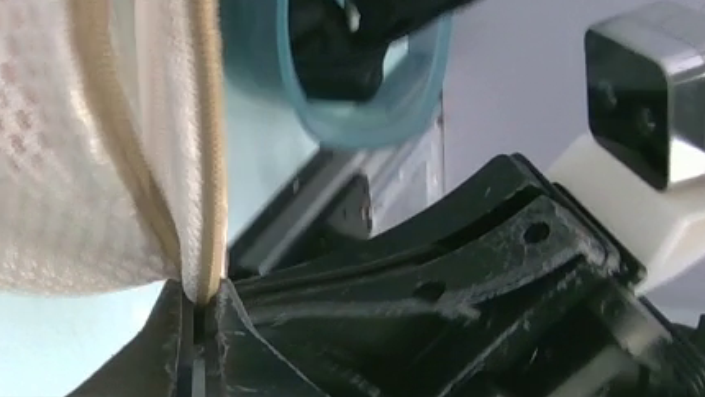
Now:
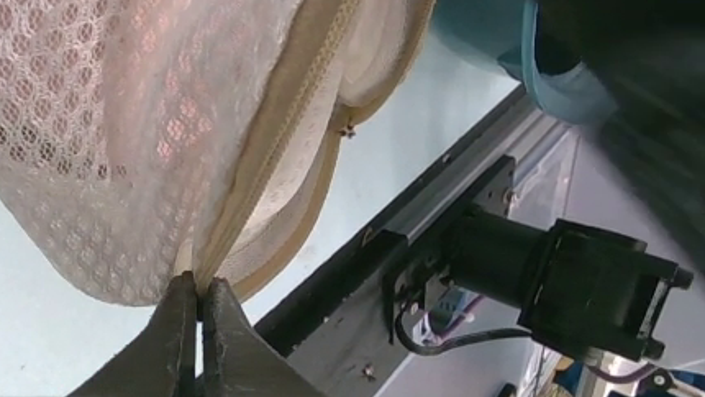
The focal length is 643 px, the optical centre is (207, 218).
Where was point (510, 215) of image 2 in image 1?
[375, 228]
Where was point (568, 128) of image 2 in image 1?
[421, 136]
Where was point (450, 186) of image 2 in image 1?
[301, 215]
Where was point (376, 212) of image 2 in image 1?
hidden
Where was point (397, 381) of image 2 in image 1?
out of view
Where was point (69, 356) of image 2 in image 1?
out of view
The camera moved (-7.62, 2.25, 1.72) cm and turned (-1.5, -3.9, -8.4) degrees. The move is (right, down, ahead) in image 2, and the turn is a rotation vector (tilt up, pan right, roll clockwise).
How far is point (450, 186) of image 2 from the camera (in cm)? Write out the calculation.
In image 1: (301, 215)
Lens distortion: small
Corrected for the turn = (301, 215) rotated by (1.5, 3.9, 8.4) degrees = (347, 215)
Parallax in x = 347 - 450 = -103 px
Pixels from centre = 347 - 207 = 140 px
Depth = (focal length * move right - pixels from centre * move ahead) / parallax = (643 * (-7.62) - 140 * 1.72) / (-103) = (-4899.66 - 240.8) / (-103) = -5140.46 / (-103) = 49.9 cm
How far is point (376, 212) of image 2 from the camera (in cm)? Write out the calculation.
In image 1: hidden, so can't triangulate
Depth by eye ~ 41.9 cm
